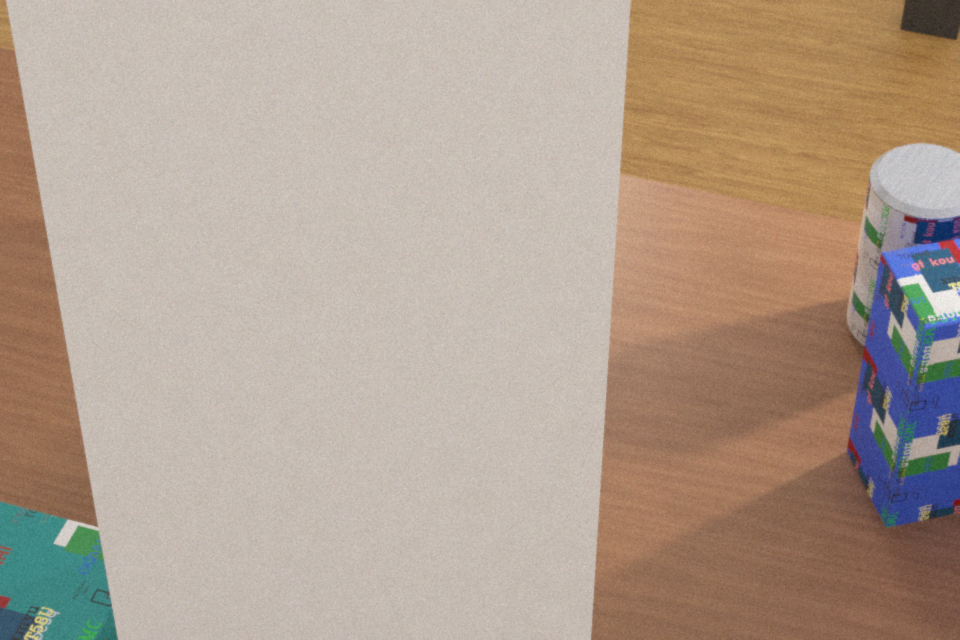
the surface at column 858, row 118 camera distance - 2.98 m
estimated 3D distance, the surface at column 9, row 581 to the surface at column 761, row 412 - 0.45 m
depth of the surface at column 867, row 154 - 2.93 m
